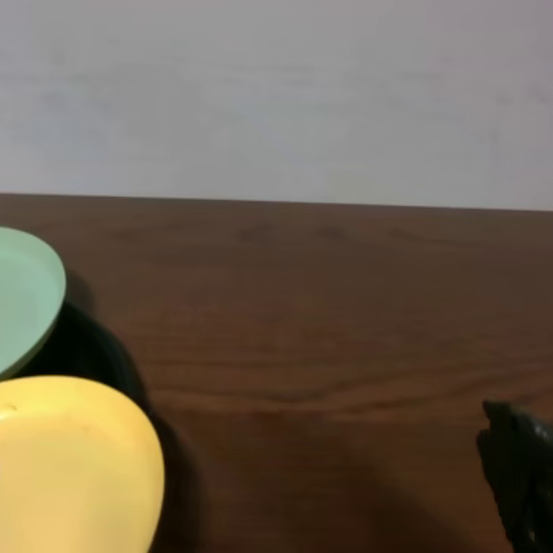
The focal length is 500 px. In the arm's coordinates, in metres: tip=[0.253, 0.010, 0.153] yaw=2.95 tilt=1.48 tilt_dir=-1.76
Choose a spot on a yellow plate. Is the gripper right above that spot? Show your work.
Yellow plate: at (22, 460)
Going straight down, the gripper lands: below the image
Gap right in the image ≈ -0.105 m
Gap up in the image ≈ 0.112 m
Image right, in the arm's axes = (cos(yaw), sin(yaw)) = (cos(2.95), sin(2.95)) = (-0.982, 0.190)
Image up, in the arm's axes = (-sin(yaw), cos(yaw)) = (-0.190, -0.982)
Move = gap right · image right + gap up · image up = -0.105 · (-0.982, 0.190) + 0.112 · (-0.190, -0.982) = (0.082, -0.130) m
New position = tip + move = (0.253, 0.010) + (0.082, -0.130) = (0.335, -0.120) m
Length of the move = √(0.082² + (-0.130)²) = 0.154 m
Lined up (within 0.02 m)? 0.154 ≥ 0.02, so no
